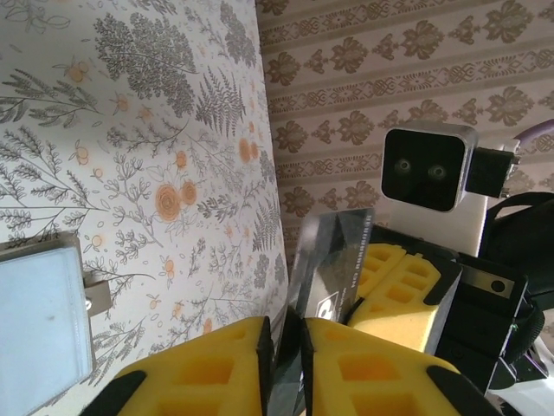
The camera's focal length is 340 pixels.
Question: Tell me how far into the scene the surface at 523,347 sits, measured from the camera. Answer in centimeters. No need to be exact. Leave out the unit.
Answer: 25

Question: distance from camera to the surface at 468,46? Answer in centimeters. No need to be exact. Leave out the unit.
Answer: 59

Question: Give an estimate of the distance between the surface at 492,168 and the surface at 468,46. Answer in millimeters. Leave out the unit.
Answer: 550

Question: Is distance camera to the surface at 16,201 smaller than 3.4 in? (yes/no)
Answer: no

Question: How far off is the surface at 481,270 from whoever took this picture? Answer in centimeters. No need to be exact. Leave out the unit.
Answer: 17

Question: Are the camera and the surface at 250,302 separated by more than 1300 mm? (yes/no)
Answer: no

